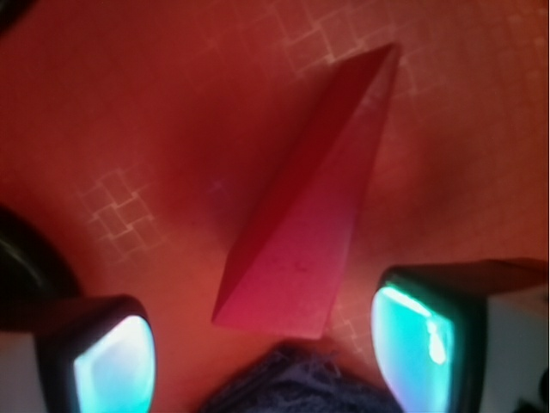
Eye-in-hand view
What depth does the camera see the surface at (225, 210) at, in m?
0.080 m
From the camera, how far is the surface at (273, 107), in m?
0.070 m
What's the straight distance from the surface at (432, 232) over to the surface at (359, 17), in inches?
2.4 in
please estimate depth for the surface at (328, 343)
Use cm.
9.6 cm
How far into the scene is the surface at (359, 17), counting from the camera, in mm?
63 mm
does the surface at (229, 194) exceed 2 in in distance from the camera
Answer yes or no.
yes
